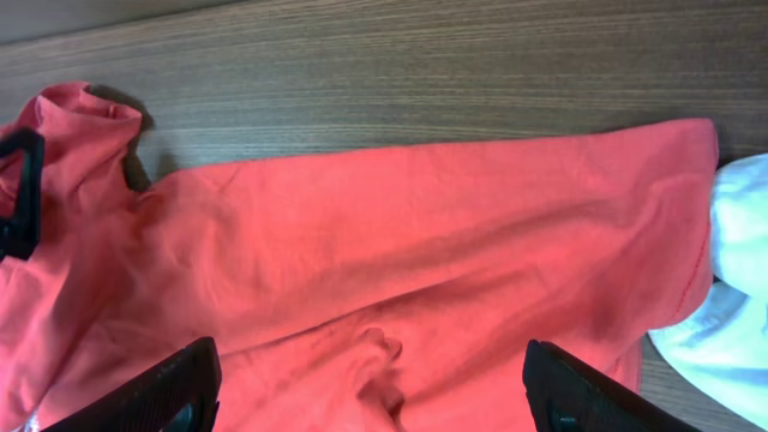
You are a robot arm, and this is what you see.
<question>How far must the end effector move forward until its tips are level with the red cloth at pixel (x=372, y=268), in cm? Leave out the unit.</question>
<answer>15.2</answer>
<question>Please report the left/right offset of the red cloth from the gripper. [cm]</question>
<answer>left 0.6</answer>
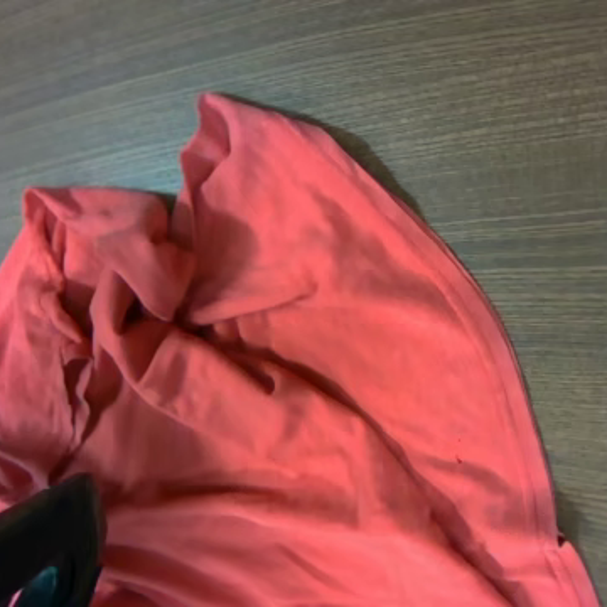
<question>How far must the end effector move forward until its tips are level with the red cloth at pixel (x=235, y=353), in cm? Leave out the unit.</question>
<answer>22.0</answer>
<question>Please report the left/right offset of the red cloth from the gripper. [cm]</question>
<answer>left 8.9</answer>
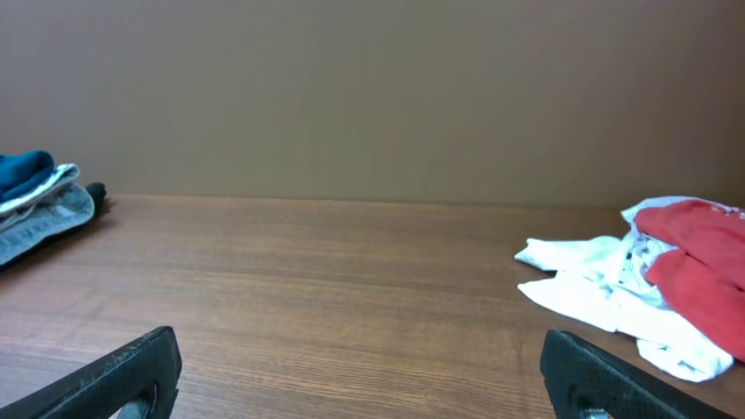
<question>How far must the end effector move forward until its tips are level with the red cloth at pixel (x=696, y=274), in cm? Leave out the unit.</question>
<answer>24.7</answer>
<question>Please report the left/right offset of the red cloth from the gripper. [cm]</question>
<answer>right 33.0</answer>
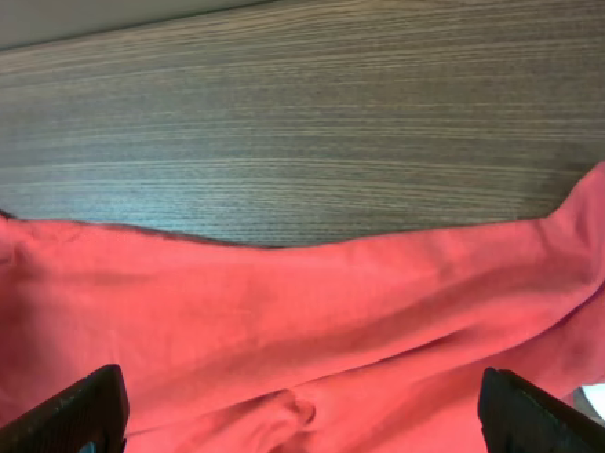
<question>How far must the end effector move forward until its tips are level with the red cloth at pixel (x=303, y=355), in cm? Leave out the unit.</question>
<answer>13.5</answer>
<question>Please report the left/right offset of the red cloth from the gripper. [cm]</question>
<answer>left 0.6</answer>
